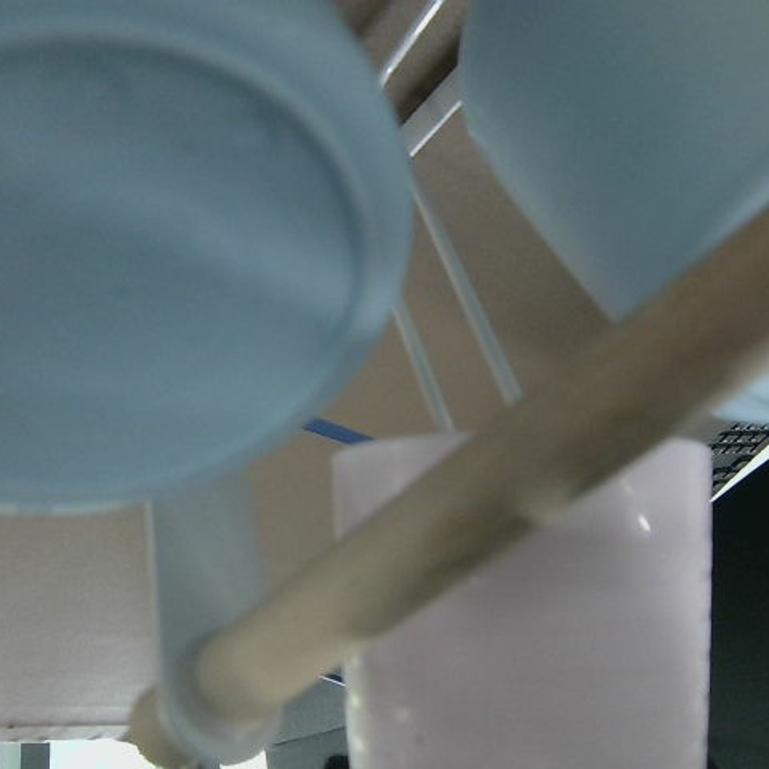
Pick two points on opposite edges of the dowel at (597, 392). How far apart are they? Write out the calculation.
Physical span: about 1.2 cm
Edges: (571, 359), (644, 452)
Span in pixels = sqrt((644 - 571)^2 + (452 - 359)^2) = 118 px
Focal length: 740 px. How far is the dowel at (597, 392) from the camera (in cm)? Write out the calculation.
Depth = focal length * physical span / span in pixels = 740 * 1.2 / 118 = 7.5 cm
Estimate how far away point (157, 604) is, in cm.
10.9
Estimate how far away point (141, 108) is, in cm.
5.6
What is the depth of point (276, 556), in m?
0.434
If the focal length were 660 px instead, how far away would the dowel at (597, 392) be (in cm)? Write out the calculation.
Depth = focal length * physical span / span in pixels = 660 * 1.2 / 118 = 6.7 cm
